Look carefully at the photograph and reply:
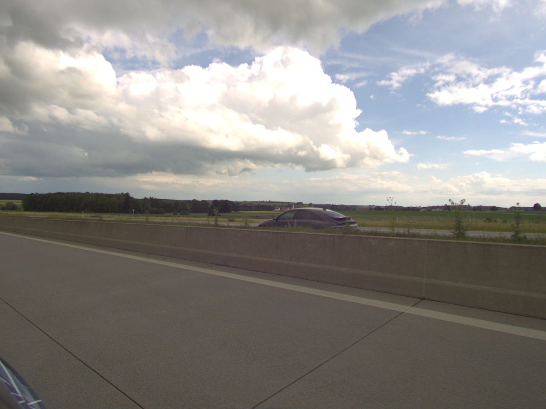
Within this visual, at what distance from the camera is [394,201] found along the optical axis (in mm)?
7427

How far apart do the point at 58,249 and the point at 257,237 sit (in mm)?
8915

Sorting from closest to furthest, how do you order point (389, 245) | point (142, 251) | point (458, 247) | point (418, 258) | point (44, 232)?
point (458, 247)
point (418, 258)
point (389, 245)
point (142, 251)
point (44, 232)

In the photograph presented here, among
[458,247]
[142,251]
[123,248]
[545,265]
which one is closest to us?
[545,265]

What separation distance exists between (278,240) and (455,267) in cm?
353

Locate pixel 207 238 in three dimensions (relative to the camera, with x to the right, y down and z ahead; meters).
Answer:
(-1.76, 0.88, 9.16)

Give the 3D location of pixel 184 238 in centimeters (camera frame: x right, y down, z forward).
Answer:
(-255, 95, 982)

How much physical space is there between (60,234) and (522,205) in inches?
721

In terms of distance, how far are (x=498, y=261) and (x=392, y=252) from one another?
4.98ft

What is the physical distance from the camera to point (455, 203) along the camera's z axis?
268 inches

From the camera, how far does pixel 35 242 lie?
1537cm

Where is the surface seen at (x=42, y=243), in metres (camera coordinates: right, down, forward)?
(-10.05, 1.65, 15.02)

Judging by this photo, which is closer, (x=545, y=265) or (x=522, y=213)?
(x=545, y=265)

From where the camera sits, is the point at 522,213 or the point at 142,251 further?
the point at 142,251

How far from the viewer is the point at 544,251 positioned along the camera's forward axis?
4390 mm

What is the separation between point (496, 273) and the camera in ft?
15.4

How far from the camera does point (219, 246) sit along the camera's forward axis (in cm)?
877

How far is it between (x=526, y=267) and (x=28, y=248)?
1518cm

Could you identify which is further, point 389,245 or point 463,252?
point 389,245

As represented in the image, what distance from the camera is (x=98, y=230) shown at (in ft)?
45.7

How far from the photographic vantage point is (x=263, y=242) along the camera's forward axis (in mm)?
7756

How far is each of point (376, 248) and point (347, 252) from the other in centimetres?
60

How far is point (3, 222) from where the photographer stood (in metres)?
25.0
